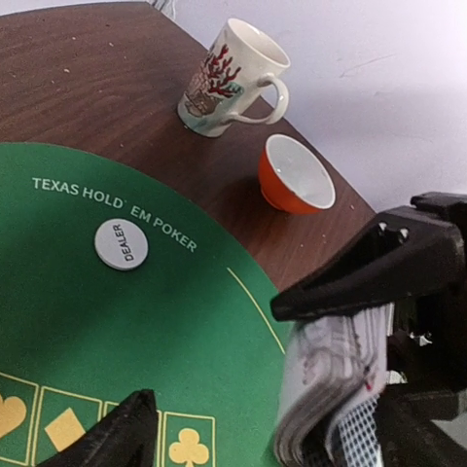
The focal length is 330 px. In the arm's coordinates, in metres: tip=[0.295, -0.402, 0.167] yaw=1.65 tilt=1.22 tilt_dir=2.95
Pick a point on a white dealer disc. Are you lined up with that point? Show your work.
White dealer disc: at (121, 243)
Spot straight below the gripper: (266, 410)
Error right in the picture ≈ -0.045 m
Error up in the picture ≈ 0.143 m
Picture right, in the arm's axes = (cos(yaw), sin(yaw)) = (cos(1.65), sin(1.65)) = (-0.079, 0.997)
Picture up, in the arm's axes = (-sin(yaw), cos(yaw)) = (-0.997, -0.079)
Move = error right × picture right + error up × picture up = -0.045 × (-0.079, 0.997) + 0.143 × (-0.997, -0.079) = (-0.139, -0.056) m
Goal = tip + move = (0.295, -0.402) + (-0.139, -0.056) = (0.156, -0.458) m
Length of the move = √((-0.139)² + (-0.056)²) = 0.150 m
Lined up (within 0.02 m)? 0.150 ≥ 0.02, so no
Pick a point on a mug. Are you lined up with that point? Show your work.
Mug: at (244, 62)
Spot straight below the gripper: (266, 410)
Error right in the picture ≈ -0.013 m
Error up in the picture ≈ 0.334 m
Picture right, in the arm's axes = (cos(yaw), sin(yaw)) = (cos(1.65), sin(1.65)) = (-0.079, 0.997)
Picture up, in the arm's axes = (-sin(yaw), cos(yaw)) = (-0.997, -0.079)
Move = error right × picture right + error up × picture up = -0.013 × (-0.079, 0.997) + 0.334 × (-0.997, -0.079) = (-0.332, -0.039) m
Goal = tip + move = (0.295, -0.402) + (-0.332, -0.039) = (-0.037, -0.441) m
Length of the move = √((-0.332)² + (-0.039)²) = 0.334 m
Lined up (within 0.02 m)? 0.334 ≥ 0.02, so no
